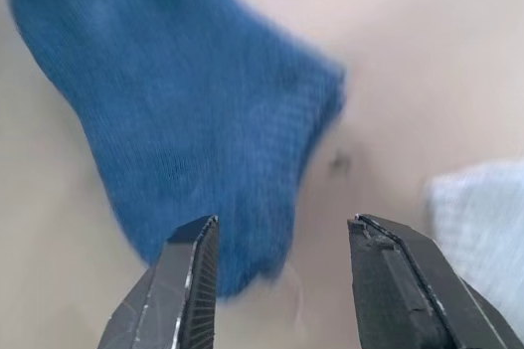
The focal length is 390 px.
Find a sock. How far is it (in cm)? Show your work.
Pixel: (172, 100)
Edge pixels: (86, 138), (285, 34)
Apparent span = sqrt((285 - 86)^2 + (138 - 34)^2) = 225 px
Real span ≈ 8.1 cm
Distance from the camera = focal length * real span / apparent span = 390 * 8.1 / 225 = 14.0 cm
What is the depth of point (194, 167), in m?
0.13
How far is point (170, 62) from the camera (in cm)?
14.7
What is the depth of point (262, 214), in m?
0.12
